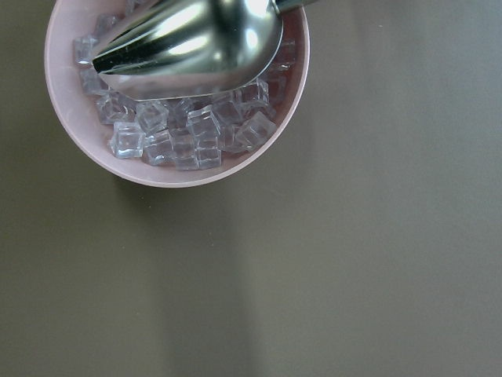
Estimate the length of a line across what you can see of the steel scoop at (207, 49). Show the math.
Physical size ≈ 14.9 cm
Edges: (94, 49), (277, 49)
Size in pixels = 277 − 94 = 183 px
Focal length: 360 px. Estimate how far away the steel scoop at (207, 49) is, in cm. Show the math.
Distance from the camera = focal length × physical size / size in pixels = 360 × 14.9 / 183 = 29.3 cm
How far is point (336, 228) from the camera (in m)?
0.36
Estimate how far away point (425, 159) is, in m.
0.35
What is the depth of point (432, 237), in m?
0.35
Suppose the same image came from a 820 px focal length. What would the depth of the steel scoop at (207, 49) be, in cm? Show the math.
Distance from the camera = focal length × physical size / size in pixels = 820 × 14.9 / 183 = 66.8 cm
